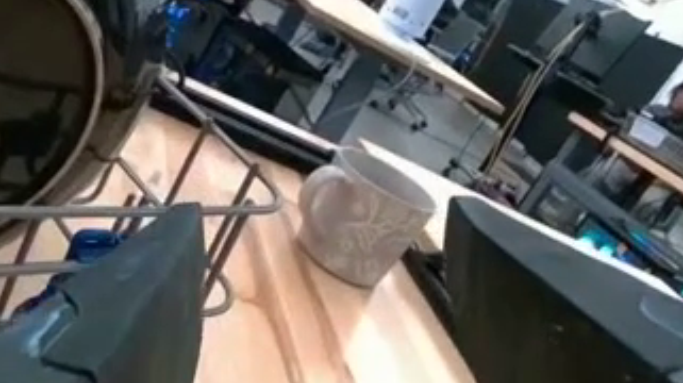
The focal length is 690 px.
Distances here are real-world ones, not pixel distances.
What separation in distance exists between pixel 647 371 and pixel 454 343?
1.954 feet

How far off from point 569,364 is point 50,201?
0.897ft

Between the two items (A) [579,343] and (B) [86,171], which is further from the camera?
(B) [86,171]

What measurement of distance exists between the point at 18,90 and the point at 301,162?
58.5 centimetres

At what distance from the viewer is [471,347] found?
9.7cm

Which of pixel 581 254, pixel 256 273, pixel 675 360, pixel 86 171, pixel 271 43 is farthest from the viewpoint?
pixel 271 43

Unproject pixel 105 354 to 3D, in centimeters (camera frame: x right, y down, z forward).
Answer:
(-2.1, 1.5, 6.1)

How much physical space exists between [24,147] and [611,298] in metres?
0.260

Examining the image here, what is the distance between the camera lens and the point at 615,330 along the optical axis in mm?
68

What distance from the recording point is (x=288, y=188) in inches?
29.92

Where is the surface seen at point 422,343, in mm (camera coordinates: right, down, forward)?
(65, 125, 606)

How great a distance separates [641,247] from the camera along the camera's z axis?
2597 mm

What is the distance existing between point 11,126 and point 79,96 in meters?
0.030

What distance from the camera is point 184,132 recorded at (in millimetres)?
719

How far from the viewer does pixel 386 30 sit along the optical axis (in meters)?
2.543

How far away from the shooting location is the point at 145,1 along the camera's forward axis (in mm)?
280

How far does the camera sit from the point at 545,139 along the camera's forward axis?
4.250 meters

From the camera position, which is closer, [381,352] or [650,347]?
[650,347]

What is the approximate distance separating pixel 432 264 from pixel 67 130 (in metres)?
0.501

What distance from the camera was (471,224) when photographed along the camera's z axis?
95 millimetres

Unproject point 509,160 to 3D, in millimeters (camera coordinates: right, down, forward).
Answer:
(1003, -201, 4365)

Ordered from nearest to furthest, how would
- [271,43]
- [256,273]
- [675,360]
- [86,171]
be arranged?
[675,360]
[86,171]
[256,273]
[271,43]
